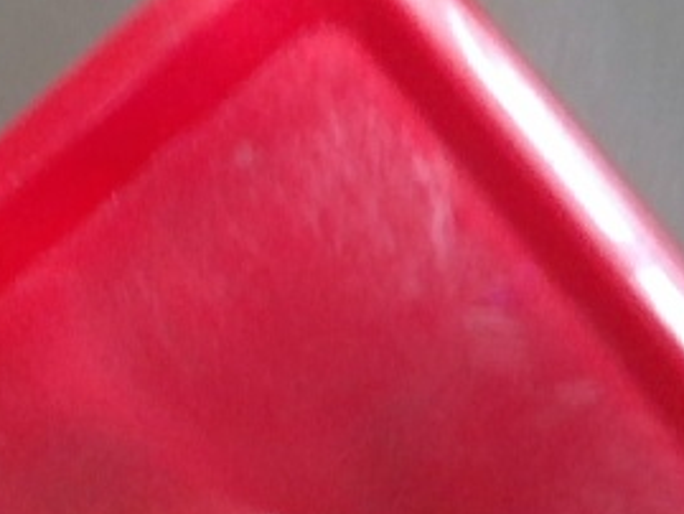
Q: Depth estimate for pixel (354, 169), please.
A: From the viewpoint of this photo, pixel (354, 169) is 10 inches away.
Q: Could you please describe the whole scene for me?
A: The photo is a blurry close-up of one corner of a red, tray-like object with a raised rim. Its inner surface has some pale scuffs or smudges, and light glints off the rim on the right. A plain grey surface shows in the upper corners of the photo.
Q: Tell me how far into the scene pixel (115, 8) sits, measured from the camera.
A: The depth of pixel (115, 8) is 11 inches.
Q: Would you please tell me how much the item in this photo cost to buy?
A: I'm sorry, but I can't tell its price from a photo.
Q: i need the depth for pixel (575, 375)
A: Pixel (575, 375) is at a depth of 10 inches.
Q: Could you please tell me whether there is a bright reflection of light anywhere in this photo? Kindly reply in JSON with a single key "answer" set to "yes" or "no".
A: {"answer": "yes"}
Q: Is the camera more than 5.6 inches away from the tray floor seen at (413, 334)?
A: Yes
